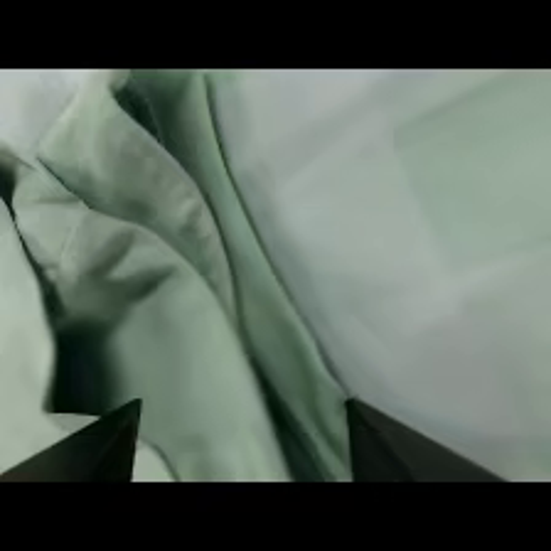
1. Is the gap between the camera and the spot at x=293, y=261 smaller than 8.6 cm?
no
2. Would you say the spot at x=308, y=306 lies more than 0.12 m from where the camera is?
yes
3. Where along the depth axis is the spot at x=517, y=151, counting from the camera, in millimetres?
Approximately 143 mm.
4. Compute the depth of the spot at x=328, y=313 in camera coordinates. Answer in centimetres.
19.2 cm or so.
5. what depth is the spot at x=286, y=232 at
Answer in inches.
That's 7.8 in.
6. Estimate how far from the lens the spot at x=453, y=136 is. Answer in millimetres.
Somewhere near 153 mm.
